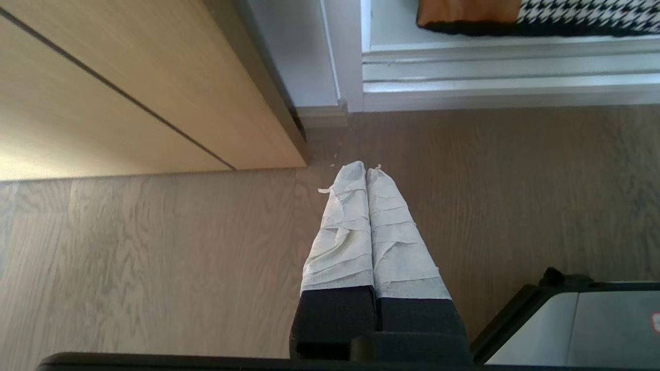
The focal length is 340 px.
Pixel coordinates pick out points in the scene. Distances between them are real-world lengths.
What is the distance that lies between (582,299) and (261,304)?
1.721 ft

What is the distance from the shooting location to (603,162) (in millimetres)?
664

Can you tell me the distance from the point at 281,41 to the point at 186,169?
14.25 inches

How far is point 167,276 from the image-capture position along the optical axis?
692 mm

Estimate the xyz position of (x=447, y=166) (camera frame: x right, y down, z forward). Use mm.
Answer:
(244, -50, 692)

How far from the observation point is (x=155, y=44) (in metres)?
0.31

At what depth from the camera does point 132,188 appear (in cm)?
74.1

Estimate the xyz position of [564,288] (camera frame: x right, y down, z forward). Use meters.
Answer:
(0.278, 0.117, 0.393)

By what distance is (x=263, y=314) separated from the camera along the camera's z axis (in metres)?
0.66

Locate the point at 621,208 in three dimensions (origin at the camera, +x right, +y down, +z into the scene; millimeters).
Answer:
(567, 36, 643)

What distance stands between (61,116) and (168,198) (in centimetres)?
30.6

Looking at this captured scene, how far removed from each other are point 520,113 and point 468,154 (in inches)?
5.72

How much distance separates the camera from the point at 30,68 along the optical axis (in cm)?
33.9

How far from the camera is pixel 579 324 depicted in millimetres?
384

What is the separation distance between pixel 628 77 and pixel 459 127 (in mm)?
308

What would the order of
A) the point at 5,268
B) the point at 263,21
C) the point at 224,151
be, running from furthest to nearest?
1. the point at 5,268
2. the point at 224,151
3. the point at 263,21

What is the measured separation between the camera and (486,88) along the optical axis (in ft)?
2.13

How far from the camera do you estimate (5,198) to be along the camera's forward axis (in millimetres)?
765

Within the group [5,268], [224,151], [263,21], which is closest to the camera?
[263,21]

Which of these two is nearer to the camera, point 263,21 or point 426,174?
point 263,21

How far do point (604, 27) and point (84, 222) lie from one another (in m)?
1.09

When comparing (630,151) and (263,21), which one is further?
(630,151)
